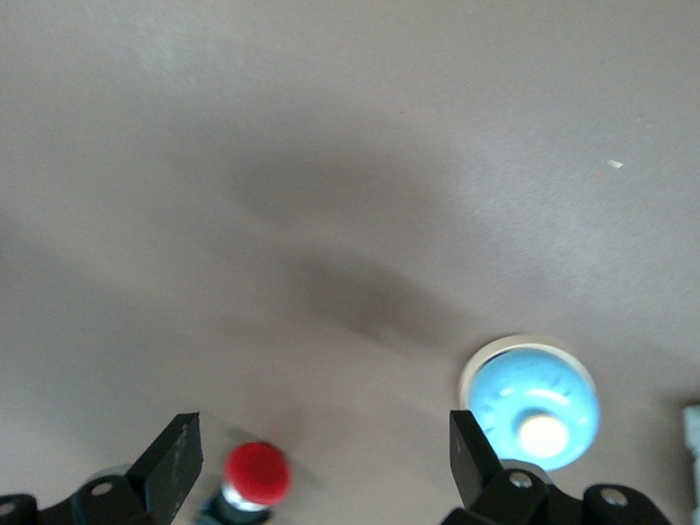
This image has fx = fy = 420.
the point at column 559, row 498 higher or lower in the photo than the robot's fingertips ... lower
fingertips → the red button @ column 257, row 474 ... 100 millimetres
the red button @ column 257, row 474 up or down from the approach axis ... down
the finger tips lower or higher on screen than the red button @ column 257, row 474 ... higher
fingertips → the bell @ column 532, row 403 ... 92 millimetres
